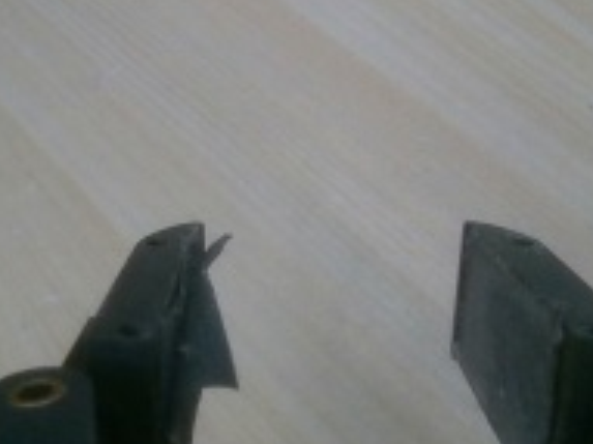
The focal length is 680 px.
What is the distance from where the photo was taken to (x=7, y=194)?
0.638 feet

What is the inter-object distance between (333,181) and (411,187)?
0.021 m

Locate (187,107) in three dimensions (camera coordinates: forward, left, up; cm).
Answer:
(19.9, 3.2, 3.4)

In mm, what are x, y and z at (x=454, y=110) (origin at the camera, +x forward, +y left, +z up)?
(188, -44, 31)

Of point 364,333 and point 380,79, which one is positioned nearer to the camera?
point 364,333

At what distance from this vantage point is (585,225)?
0.171m

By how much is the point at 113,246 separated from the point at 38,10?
0.093 m

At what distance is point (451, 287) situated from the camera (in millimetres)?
168

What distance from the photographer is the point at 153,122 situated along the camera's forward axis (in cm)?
19.8

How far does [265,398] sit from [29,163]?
100 mm

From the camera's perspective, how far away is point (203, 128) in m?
0.195

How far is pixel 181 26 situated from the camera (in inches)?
8.32

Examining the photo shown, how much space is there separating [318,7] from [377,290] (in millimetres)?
92

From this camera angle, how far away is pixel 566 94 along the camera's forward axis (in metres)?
0.186

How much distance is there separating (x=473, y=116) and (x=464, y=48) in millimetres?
23

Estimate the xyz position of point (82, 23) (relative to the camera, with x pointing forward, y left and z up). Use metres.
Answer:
(0.217, 0.070, 0.065)

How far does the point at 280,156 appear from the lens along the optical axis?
0.189m

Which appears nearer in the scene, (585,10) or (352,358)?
(352,358)

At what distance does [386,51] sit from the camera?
0.199 m

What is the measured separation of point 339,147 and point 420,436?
0.079m
